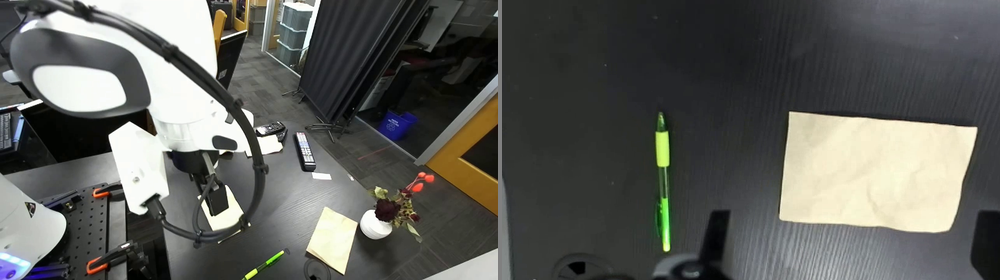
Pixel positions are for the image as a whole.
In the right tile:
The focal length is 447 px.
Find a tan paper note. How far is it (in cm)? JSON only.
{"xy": [875, 172], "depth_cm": 41.8}
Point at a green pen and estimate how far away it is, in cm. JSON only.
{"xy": [664, 183], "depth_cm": 42.3}
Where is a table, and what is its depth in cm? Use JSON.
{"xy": [727, 156], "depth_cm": 41.4}
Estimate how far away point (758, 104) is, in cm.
39.6
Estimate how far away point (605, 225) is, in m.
0.447
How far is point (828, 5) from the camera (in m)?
0.364
